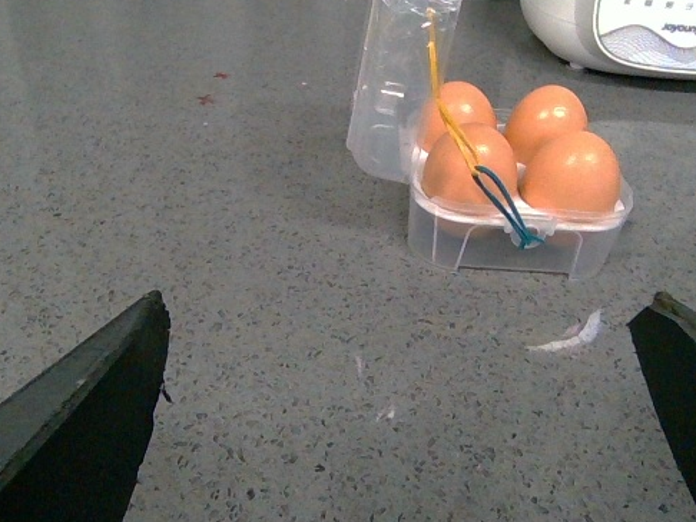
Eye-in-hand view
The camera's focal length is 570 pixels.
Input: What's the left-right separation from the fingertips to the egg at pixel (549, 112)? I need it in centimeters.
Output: That's 9.0cm to the right.
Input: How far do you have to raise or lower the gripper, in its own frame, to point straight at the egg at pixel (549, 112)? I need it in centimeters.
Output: Move the gripper 3.7cm down.
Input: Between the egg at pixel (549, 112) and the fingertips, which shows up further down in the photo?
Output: The fingertips are further down in the photo.
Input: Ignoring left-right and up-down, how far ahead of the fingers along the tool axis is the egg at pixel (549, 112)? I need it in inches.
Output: Something like 7.4in.
